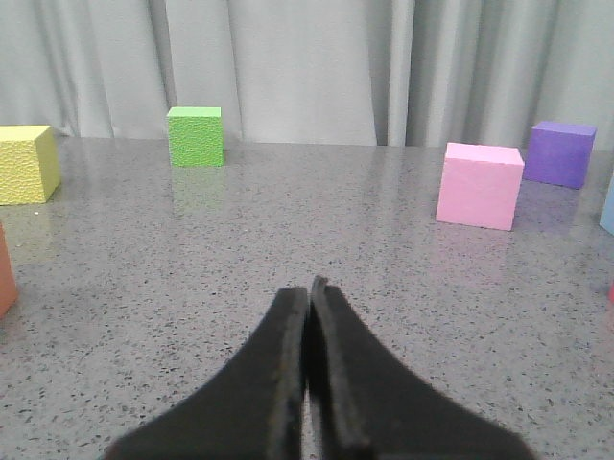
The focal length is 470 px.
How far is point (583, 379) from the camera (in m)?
0.237
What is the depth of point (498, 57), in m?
0.671
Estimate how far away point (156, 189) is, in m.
0.486
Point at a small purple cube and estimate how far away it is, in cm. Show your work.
Location: (559, 146)
Opposite edges: (554, 183), (565, 124)
Apparent size = √((565 - 554)² + (183 - 124)²) = 60 px
Actual size ≈ 6.9 cm
Distance = focal length · actual size / apparent size = 470 · 6.9 / 60 = 54.0 cm
